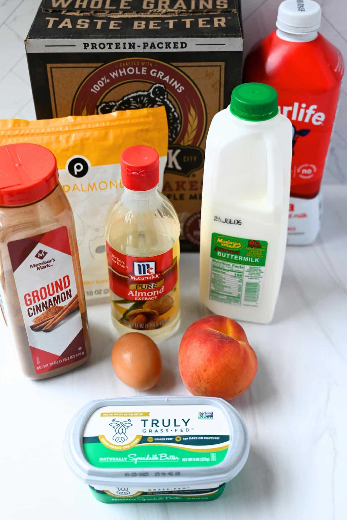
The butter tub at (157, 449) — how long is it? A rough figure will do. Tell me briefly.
The longest visible dimension of the butter tub at (157, 449) is 0.15m.
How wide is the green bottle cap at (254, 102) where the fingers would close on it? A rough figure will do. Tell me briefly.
Side to side, the width of the green bottle cap at (254, 102) is about 0.04m.
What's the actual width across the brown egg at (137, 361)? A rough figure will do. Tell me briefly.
Edge to edge, the brown egg at (137, 361) spans 0.04m.
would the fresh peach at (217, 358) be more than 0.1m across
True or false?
false
